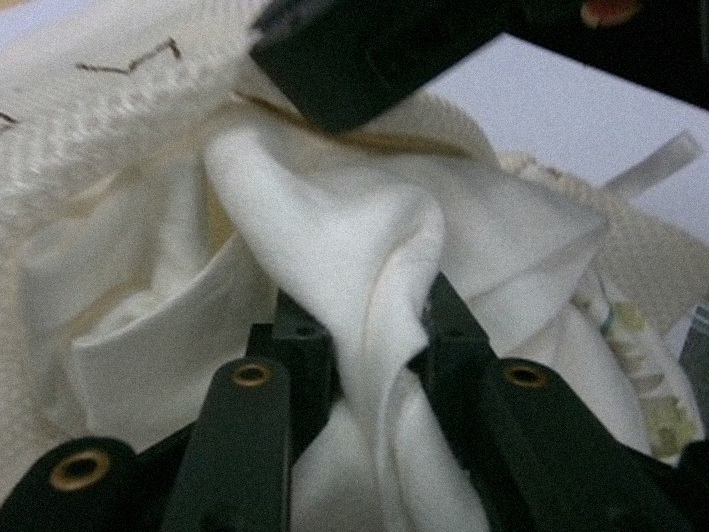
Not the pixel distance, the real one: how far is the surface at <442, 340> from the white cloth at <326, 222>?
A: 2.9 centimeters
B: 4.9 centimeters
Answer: A
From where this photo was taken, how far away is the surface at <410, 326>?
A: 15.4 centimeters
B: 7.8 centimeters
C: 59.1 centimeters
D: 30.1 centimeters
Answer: B
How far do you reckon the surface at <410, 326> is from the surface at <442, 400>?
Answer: 1.2 centimeters
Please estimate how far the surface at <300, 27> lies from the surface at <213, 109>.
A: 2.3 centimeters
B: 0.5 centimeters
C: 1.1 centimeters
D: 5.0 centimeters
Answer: A
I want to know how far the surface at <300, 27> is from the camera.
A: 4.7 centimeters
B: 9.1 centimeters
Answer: B
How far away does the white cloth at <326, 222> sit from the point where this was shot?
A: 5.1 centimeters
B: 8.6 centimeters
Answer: B
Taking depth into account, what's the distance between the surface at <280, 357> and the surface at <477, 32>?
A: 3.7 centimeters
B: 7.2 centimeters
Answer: B
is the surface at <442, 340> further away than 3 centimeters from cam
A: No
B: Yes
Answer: B
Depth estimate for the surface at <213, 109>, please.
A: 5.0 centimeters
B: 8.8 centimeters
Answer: B
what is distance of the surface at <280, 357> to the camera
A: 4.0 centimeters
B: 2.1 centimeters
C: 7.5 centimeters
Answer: C
